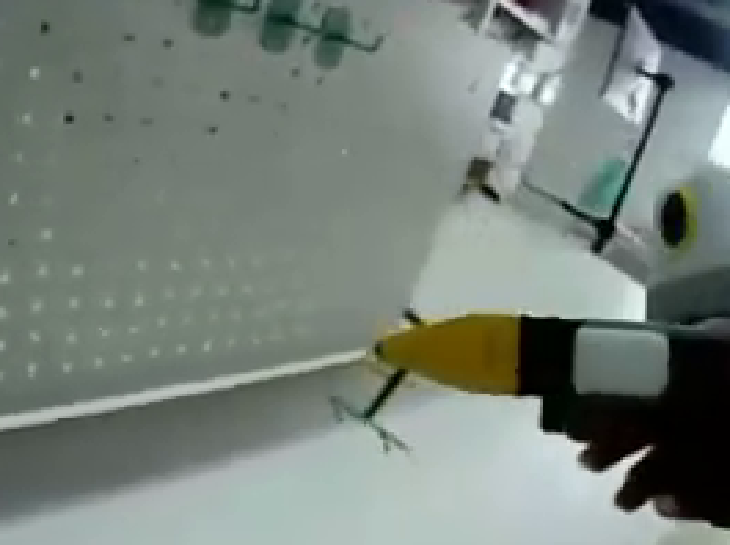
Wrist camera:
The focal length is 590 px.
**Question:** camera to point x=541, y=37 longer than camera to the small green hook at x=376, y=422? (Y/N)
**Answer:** Y

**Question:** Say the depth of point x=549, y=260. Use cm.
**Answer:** 155.1 cm

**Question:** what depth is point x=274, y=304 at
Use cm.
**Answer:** 50.4 cm

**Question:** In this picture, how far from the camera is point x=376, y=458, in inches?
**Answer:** 19.8 in

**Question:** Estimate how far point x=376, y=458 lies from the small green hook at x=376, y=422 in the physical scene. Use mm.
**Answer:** 54 mm

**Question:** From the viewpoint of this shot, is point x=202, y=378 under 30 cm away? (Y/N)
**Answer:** N

